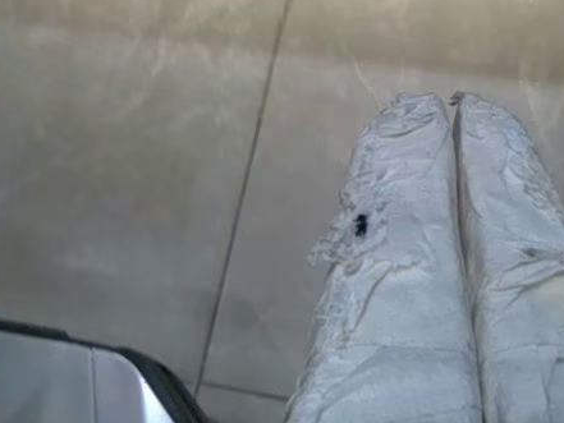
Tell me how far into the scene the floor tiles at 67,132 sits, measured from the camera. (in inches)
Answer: 34.3 inches
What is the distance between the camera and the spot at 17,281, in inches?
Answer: 32.8 inches
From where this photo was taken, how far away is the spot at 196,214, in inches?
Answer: 32.3 inches
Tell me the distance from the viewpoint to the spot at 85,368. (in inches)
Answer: 21.1 inches
